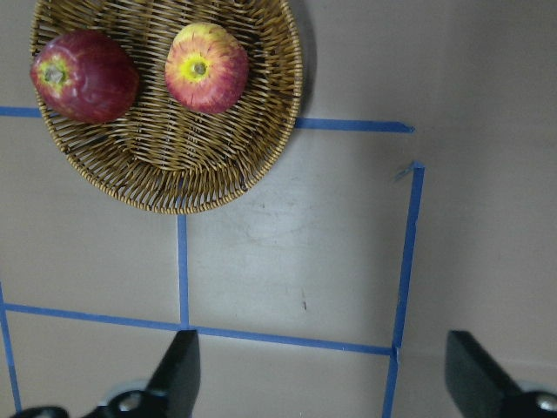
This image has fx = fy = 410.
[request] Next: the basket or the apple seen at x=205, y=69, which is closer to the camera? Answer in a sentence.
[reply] The closer one is the apple.
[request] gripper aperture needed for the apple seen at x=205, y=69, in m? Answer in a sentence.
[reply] It measures about 0.066 meters.
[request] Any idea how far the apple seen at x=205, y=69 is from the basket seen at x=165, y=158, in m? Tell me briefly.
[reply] roughly 0.122 meters
